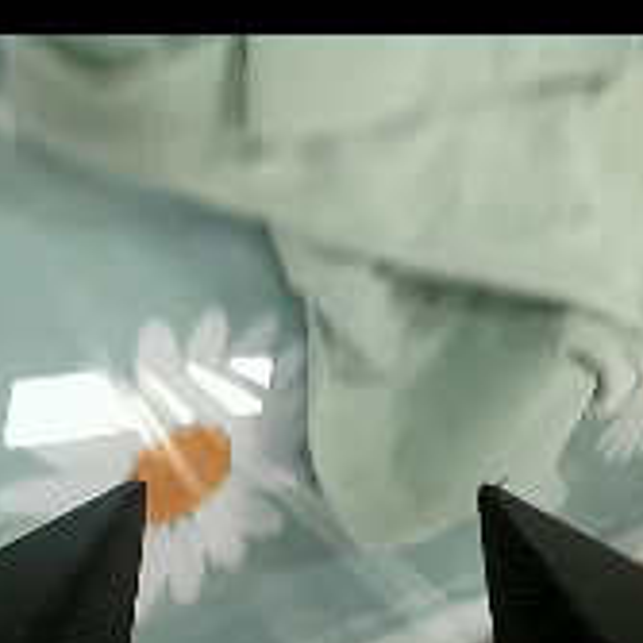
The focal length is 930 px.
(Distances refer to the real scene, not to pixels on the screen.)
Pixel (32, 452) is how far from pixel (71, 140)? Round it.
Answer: 3 inches.
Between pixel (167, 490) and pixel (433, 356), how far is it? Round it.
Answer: 5 inches.
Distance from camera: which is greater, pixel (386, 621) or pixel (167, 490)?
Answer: Pixel (386, 621).
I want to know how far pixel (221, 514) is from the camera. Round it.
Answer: 12 inches.
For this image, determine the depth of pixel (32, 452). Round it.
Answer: 10 inches.
